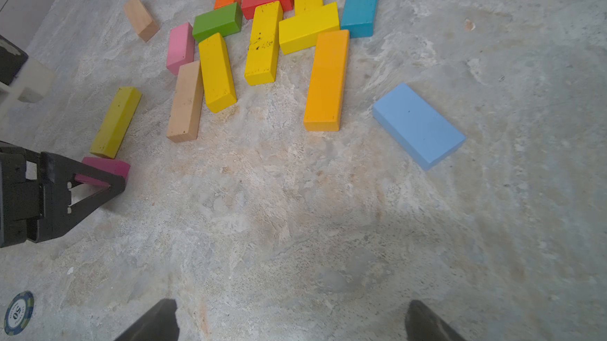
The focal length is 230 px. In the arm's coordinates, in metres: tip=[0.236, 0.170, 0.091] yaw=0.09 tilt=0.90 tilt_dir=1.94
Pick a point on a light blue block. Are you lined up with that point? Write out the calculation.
Light blue block: pixel (418, 126)
Where the gripper would land if lowered vertically: (327, 296)
Gap right in the picture ≈ 0.075 m
Gap up in the picture ≈ 0.106 m
Picture right, in the arm's axes = (cos(yaw), sin(yaw)) = (cos(0.09), sin(0.09)) = (0.996, 0.090)
Picture up, in the arm's axes = (-sin(yaw), cos(yaw)) = (-0.090, 0.996)
Move = gap right × picture right + gap up × picture up = 0.075 × (0.996, 0.090) + 0.106 × (-0.090, 0.996) = (0.065, 0.112) m
New position = tip + move = (0.236, 0.170) + (0.065, 0.112) = (0.301, 0.282) m
Distance to move = √(0.065² + 0.112²) = 0.129 m
Lined up (within 0.02 m)? 0.129 ≥ 0.02, so no
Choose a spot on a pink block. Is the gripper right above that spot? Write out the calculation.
Pink block: pixel (181, 40)
Where the gripper would land if lowered vertically: (327, 296)
Gap right in the picture ≈ -0.169 m
Gap up in the picture ≈ 0.275 m
Picture right, in the arm's axes = (cos(yaw), sin(yaw)) = (cos(0.09), sin(0.09)) = (0.996, 0.090)
Picture up, in the arm's axes = (-sin(yaw), cos(yaw)) = (-0.090, 0.996)
Move = gap right × picture right + gap up × picture up = -0.169 × (0.996, 0.090) + 0.275 × (-0.090, 0.996) = (-0.193, 0.259) m
New position = tip + move = (0.236, 0.170) + (-0.193, 0.259) = (0.043, 0.429) m
Distance to move = √((-0.193)² + 0.259²) = 0.323 m
Lined up (within 0.02 m)? 0.323 ≥ 0.02, so no
